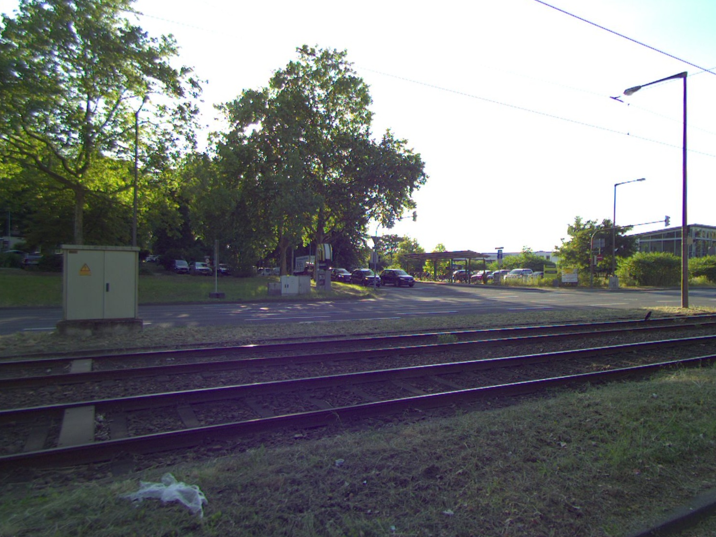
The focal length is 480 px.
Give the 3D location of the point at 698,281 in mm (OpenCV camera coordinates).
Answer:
(39639, 1499, 55172)

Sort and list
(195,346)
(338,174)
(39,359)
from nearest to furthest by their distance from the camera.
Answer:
(39,359) → (195,346) → (338,174)

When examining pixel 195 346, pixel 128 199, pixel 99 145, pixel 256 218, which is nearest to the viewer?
pixel 195 346

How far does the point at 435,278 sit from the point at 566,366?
4820cm

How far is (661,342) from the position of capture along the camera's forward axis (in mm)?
10558

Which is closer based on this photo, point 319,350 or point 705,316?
point 319,350

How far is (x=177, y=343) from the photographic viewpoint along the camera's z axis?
9.48m

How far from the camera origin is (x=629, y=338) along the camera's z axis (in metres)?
11.0

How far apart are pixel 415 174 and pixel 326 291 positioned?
13762 millimetres

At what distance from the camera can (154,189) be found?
100ft

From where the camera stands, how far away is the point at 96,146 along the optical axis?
25.2 metres

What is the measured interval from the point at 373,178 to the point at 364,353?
33.4 m

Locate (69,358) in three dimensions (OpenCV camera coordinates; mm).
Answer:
(-4707, 1415, 7827)

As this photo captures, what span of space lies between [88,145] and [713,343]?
27.5 meters

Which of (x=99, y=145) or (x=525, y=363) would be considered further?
(x=99, y=145)

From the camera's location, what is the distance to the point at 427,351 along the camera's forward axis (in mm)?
9567

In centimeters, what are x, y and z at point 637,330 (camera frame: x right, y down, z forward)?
(753, 160, 1278)

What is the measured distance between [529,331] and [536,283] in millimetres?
35034

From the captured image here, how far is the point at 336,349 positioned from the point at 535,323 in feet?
24.0

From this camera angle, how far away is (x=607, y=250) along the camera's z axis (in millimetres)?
48707

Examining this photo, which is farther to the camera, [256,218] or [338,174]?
[338,174]

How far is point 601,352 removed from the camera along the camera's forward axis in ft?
30.2

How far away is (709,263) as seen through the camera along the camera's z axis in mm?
59572
